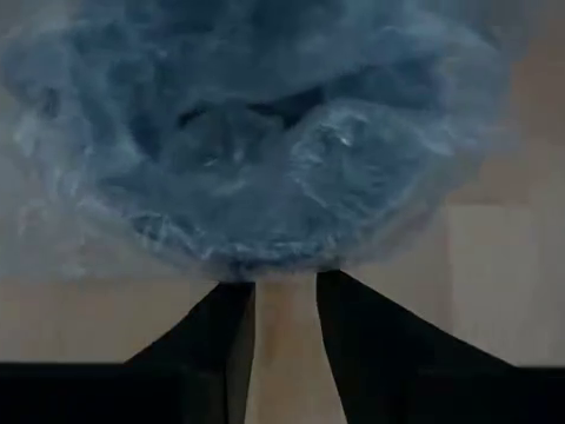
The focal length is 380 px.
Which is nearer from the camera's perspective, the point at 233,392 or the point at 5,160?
the point at 233,392

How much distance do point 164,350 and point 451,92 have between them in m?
0.193

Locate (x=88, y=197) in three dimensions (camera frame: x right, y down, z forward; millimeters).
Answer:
(-87, -7, 164)

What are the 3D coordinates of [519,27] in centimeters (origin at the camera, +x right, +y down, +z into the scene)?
(13.0, -10.2, 22.2)

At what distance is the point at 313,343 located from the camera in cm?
16.9

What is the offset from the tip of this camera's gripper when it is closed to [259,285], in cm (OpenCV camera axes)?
(-1.1, 1.3, 6.3)

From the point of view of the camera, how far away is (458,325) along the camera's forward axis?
17.8 centimetres

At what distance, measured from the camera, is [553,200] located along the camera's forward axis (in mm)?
198

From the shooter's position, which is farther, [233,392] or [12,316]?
[12,316]

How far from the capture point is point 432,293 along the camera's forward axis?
18.0 centimetres

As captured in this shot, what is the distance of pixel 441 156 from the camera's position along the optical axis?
0.191 meters

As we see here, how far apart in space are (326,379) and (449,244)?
8.5 centimetres

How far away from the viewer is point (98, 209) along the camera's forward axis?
0.163 meters

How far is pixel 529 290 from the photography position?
7.31 inches

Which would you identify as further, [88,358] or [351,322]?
[88,358]

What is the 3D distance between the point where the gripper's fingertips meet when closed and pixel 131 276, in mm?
91

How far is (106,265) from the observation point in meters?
0.167

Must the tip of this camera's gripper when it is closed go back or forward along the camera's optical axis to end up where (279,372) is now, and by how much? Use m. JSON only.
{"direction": "forward", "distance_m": 0.055}

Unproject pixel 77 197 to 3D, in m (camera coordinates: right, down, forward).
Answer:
(-0.094, -0.007, 0.167)

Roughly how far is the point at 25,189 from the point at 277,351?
140 mm

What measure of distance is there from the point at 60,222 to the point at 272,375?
0.118 meters

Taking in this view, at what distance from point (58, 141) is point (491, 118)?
215 millimetres

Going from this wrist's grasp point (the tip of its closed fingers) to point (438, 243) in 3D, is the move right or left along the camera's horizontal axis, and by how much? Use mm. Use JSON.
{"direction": "right", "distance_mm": 73}

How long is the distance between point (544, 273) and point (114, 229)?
0.200 meters

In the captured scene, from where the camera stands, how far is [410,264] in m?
0.183
